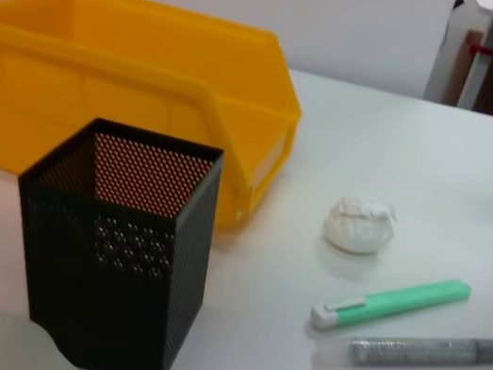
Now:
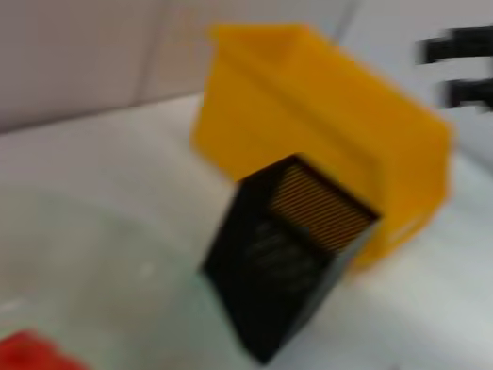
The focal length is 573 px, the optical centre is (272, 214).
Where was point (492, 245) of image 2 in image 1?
[363, 149]
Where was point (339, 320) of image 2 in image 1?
[232, 290]
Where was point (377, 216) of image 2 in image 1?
[216, 157]
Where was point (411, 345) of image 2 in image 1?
[319, 282]
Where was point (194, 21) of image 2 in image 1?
out of view
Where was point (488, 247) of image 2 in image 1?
[360, 152]
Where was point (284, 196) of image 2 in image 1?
[101, 177]
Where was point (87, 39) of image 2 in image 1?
out of view
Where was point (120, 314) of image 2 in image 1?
out of view
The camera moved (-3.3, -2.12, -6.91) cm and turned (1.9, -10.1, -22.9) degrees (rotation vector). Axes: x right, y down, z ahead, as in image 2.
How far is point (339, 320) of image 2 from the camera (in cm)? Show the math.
Match in image 1: (232, 290)
Lens distortion: small
With the camera's turn undone = (232, 290) rotated by (-1.9, 10.1, 22.9) degrees = (300, 307)
Parallax in x = 300 - 339 = -39 px
Pixels from centre = 300 - 272 = 28 px
Depth = (focal length * move right - pixels from centre * move ahead) / parallax = (573 * (-3.3) - 28 * (-6.91)) / (-39) = (-1890.9 - (-193.48)) / (-39) = -1697.42 / (-39) = 43.5 cm
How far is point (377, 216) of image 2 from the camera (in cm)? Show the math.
Match in image 1: (216, 157)
Lens distortion: small
With the camera's turn undone = (216, 157) rotated by (-1.9, 10.1, 22.9) degrees = (337, 178)
Parallax in x = 337 - 377 = -40 px
Pixels from centre = 337 - 272 = 65 px
Depth = (focal length * move right - pixels from centre * move ahead) / parallax = (573 * (-3.3) - 65 * (-6.91)) / (-40) = (-1890.9 - (-449.15)) / (-40) = -1441.75 / (-40) = 36.0 cm
